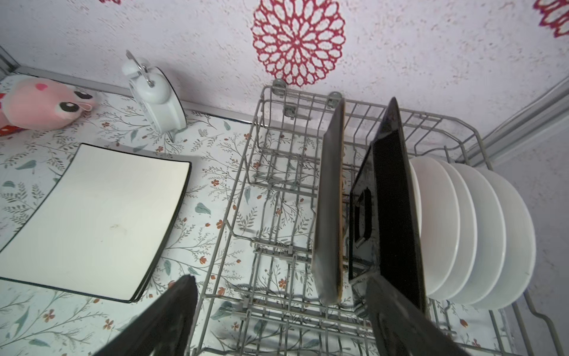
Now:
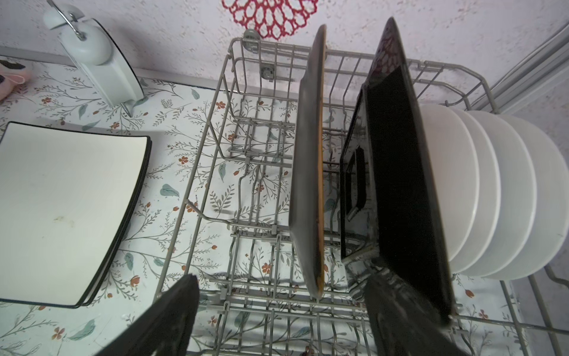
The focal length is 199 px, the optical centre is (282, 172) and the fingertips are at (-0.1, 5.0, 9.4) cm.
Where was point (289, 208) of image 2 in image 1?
[312, 230]
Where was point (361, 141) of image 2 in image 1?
[369, 181]
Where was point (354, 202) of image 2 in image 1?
[362, 231]
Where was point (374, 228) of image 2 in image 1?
[376, 255]
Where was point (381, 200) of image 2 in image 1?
[382, 234]
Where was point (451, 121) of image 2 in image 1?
[439, 172]
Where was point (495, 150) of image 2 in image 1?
[473, 198]
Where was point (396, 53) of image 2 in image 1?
[395, 120]
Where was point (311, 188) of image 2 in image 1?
[332, 215]
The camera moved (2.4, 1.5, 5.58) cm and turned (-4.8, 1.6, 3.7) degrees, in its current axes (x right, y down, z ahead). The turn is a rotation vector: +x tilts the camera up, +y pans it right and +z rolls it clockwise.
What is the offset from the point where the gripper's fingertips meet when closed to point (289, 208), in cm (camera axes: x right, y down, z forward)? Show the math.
Match in image 1: (312, 230)
Lens distortion: small
Without the rotation = (312, 230) rotated by (4.8, -1.6, -3.7) degrees = (309, 210)
Shift in x = 309 - 289 = 20 px
Pixels from centre = 309 - 282 = 27 px
Depth = (focal length * move right - pixels from centre * move ahead) / shift = (199 * 2.4 - 27 * 5.58) / 20 = (477.6 - 150.66) / 20 = 326.94 / 20 = 16.3 cm
Right of the camera ~ 0.6 cm
Down from the camera ~ 2.8 cm
From the fingertips = (right, down, depth) - fingertips = (0.6, 2.8, 16.3) - (-0.1, 5.0, 9.4) = (0.7, -2.2, 6.9) cm
Between the fingers? no
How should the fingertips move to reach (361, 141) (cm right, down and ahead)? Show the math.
Match in image 1: (369, 181)
Lens distortion: small, but non-square pixels can throw off triangulation
Depth by eye ~ 18.1 cm
Right of the camera = (x - centre x) * depth / focal length = (361 - 282) * 18.1 / 199 = 7.2 cm
Down from the camera = (y - centre y) * depth / focal length = (141 - 172) * 18.1 / 199 = -2.8 cm
From the fingertips = (right, down, depth) - fingertips = (7.2, -2.8, 18.1) - (-0.1, 5.0, 9.4) = (7.3, -7.8, 8.7) cm
Between the fingers? no
